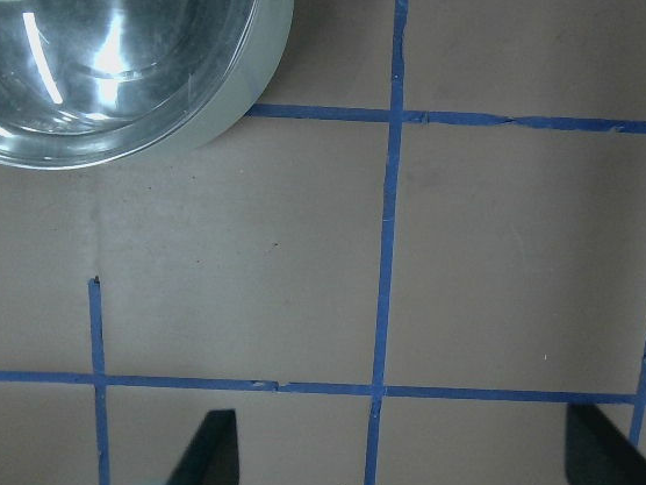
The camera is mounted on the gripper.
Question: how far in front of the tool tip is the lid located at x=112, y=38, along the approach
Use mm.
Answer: 236 mm.

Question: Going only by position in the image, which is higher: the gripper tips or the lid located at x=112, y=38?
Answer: The lid located at x=112, y=38.

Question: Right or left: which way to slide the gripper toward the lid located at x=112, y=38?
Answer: Left.

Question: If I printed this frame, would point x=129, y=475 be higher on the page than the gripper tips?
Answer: No.

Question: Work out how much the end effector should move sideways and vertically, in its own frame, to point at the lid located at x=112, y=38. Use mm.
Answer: Left 184 mm / up 161 mm.

